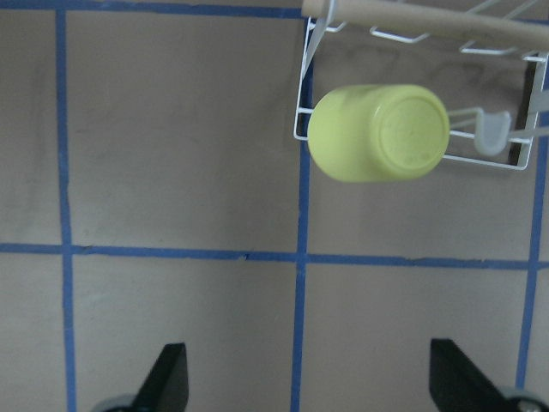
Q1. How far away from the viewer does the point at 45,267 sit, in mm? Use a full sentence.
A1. The point at 45,267 sits 404 mm from the camera.

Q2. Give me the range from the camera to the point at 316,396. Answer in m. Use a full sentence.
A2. In this image, the depth of the point at 316,396 is roughly 0.422 m.

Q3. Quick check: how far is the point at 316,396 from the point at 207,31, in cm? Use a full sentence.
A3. From the point at 316,396 to the point at 207,31 it is 38.5 cm.

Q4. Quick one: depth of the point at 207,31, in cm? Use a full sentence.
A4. The distance between the lens and the point at 207,31 is 37.8 cm.

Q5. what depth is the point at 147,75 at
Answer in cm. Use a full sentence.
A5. The estimated depth of the point at 147,75 from the camera is 38.2 cm.

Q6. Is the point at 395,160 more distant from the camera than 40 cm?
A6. no

